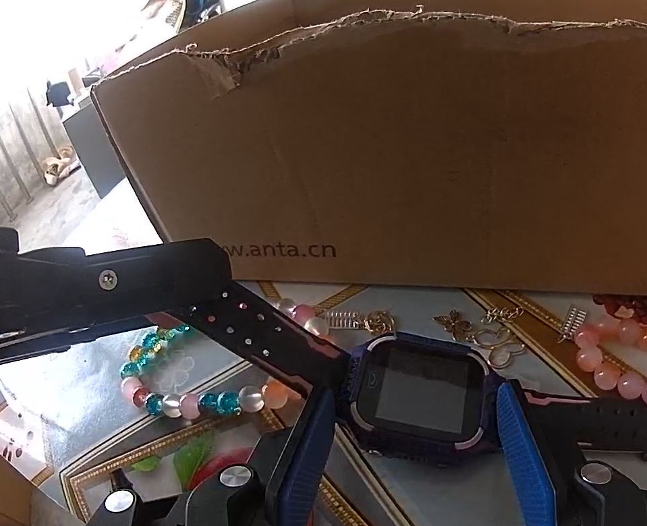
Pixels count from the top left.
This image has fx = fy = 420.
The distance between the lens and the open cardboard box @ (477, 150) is 11.5 centimetres.
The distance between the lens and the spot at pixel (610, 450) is 9.7 centimetres.
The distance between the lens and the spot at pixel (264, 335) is 12.5 centimetres.
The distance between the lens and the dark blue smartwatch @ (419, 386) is 12.3 centimetres.
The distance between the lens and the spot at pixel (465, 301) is 15.9 centimetres.
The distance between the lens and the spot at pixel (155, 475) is 13.7 centimetres.
